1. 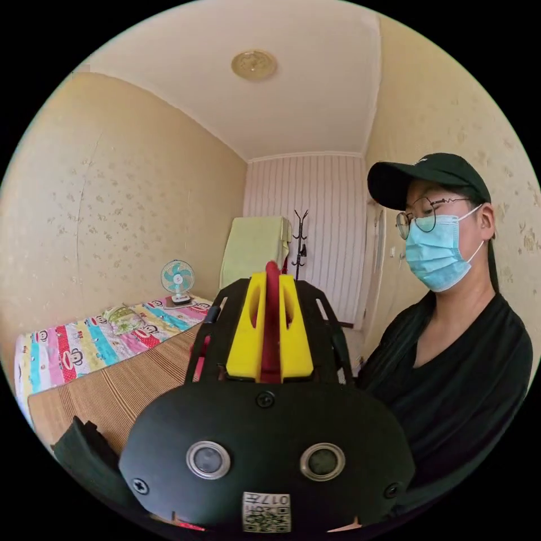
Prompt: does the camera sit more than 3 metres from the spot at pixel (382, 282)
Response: No

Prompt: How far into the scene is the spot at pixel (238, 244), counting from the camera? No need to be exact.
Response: ~2.6 metres

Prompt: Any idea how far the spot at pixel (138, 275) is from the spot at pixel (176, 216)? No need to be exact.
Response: ~0.9 metres

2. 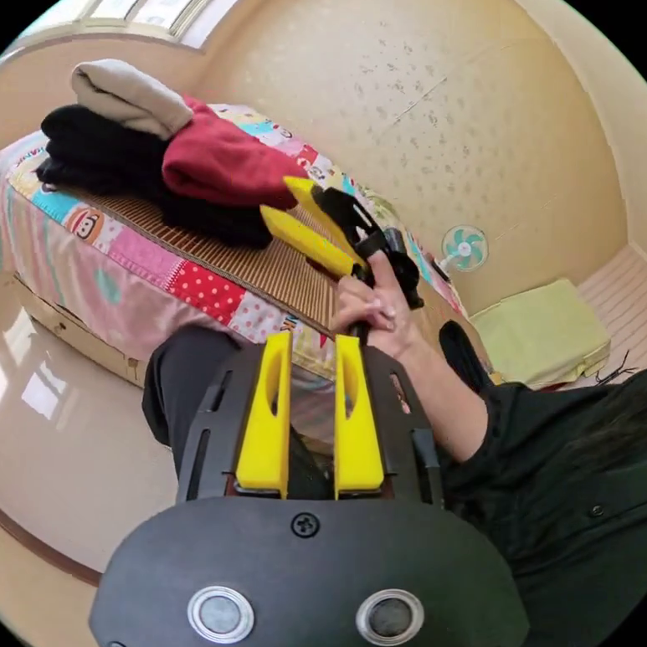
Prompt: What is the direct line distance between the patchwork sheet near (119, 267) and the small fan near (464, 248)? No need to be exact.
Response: ~2.0 metres

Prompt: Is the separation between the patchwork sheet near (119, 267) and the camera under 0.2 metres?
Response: No

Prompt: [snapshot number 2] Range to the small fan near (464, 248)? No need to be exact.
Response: ~1.7 metres

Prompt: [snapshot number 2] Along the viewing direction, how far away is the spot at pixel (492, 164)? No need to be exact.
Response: ~1.4 metres

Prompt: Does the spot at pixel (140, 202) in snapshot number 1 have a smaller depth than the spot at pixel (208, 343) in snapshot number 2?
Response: No

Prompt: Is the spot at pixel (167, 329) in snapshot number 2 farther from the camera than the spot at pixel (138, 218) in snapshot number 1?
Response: No

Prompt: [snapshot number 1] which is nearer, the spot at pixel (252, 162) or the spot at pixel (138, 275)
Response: The spot at pixel (138, 275)

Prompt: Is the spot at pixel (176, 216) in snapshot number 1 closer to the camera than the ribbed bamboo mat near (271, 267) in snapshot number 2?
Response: No

